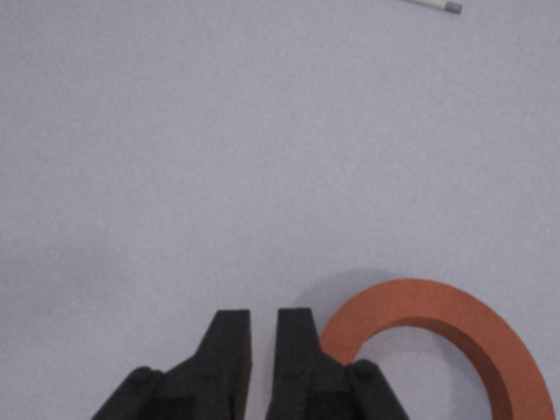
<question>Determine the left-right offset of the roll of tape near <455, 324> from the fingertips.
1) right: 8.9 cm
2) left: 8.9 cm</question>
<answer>1</answer>
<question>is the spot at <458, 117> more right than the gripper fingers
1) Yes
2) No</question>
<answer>1</answer>
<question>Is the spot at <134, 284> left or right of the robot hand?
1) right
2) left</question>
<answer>2</answer>
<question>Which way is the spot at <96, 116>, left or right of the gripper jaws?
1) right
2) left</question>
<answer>2</answer>
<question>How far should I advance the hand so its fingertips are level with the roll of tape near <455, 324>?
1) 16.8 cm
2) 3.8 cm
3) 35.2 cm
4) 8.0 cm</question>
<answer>4</answer>
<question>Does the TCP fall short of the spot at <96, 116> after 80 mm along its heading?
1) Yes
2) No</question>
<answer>1</answer>
